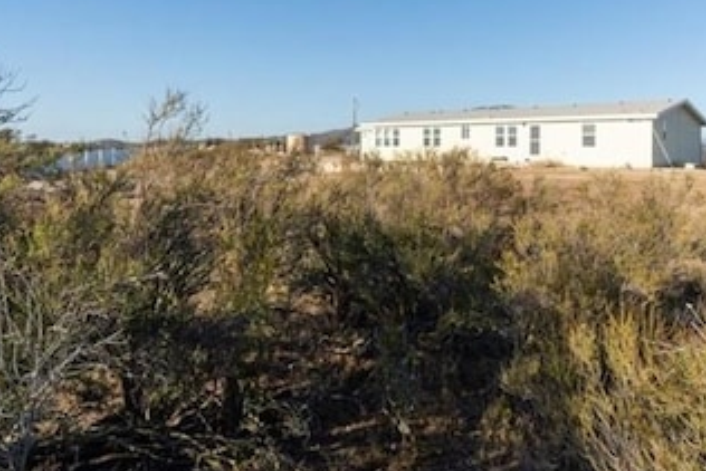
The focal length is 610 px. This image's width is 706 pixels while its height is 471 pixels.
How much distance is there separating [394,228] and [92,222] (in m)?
2.61

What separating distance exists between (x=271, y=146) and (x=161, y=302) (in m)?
2.98

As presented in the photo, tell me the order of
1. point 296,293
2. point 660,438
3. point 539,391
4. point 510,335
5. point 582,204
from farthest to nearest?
point 582,204 > point 296,293 > point 510,335 > point 539,391 > point 660,438

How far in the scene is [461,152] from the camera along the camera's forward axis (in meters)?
9.54

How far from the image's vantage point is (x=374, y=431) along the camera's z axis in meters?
6.13

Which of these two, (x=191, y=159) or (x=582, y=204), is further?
(x=582, y=204)

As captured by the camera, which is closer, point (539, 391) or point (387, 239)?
point (539, 391)

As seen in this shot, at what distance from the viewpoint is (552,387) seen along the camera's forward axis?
13.7ft

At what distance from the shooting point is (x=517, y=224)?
6.14 metres

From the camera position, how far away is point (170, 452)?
5765mm

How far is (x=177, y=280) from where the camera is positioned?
5.41 metres

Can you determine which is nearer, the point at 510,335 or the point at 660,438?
the point at 660,438

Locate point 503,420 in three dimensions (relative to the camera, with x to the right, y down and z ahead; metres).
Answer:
(1.24, 1.45, 4.97)

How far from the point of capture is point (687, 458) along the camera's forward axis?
112 inches

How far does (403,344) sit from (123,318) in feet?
7.66

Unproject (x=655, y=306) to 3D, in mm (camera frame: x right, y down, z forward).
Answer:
(2607, 629, 4987)

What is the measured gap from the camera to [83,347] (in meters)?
4.05

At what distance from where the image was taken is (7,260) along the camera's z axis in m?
4.56

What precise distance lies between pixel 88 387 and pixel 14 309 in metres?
1.34

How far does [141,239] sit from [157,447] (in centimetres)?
164

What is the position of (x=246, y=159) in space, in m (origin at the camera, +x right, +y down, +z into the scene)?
(-1.03, -0.81, 6.55)

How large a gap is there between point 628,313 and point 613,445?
1.30 m

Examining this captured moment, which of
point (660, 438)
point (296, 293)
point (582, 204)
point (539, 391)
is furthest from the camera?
point (582, 204)
